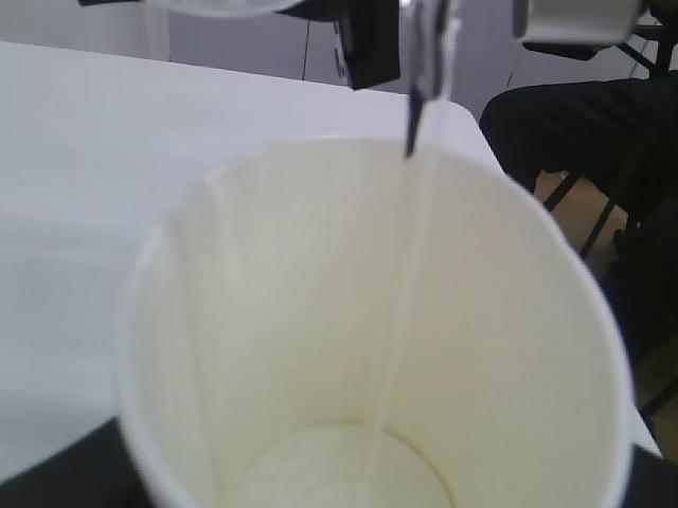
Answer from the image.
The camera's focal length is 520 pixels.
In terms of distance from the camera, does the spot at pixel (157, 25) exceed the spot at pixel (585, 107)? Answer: yes
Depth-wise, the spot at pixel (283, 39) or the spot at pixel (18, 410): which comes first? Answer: the spot at pixel (18, 410)
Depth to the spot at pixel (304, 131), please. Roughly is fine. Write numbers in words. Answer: forty-one centimetres
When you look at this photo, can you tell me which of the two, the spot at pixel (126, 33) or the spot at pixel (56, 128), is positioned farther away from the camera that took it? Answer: the spot at pixel (126, 33)
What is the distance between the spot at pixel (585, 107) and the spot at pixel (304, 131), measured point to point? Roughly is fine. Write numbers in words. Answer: eighty-three centimetres
